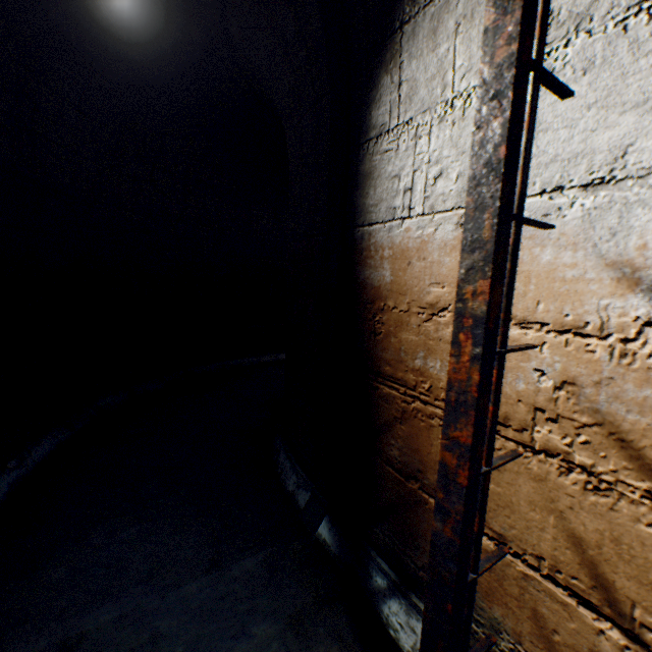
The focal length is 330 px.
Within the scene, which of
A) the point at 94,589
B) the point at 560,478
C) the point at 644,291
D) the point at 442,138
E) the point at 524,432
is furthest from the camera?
the point at 94,589

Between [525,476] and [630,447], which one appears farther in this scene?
[525,476]

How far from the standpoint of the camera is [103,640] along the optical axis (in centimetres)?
121

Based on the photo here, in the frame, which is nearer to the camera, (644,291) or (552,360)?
(644,291)

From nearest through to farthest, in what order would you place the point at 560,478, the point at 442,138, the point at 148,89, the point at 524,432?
the point at 560,478
the point at 524,432
the point at 442,138
the point at 148,89

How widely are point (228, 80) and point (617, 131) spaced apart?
10.4 ft

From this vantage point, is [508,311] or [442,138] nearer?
[508,311]

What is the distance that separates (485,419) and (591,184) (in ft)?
1.93

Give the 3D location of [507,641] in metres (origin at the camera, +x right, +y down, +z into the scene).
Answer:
(0.53, 0.93, 0.96)

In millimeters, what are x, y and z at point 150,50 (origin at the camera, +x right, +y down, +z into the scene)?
(-1360, -2133, 2523)

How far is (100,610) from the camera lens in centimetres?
131

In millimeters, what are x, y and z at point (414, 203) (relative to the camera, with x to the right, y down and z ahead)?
(320, -446, 1184)

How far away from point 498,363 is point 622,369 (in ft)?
0.81

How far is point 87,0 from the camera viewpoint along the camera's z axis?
2004 millimetres

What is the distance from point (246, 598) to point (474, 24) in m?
2.23

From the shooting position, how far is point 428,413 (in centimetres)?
117

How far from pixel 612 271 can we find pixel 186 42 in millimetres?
3143

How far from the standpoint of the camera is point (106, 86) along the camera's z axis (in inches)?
103

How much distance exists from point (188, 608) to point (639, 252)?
6.26 feet

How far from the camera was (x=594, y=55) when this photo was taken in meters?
0.73

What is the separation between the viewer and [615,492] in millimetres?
733

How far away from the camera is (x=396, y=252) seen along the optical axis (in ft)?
4.15

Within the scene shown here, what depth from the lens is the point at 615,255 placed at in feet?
2.35
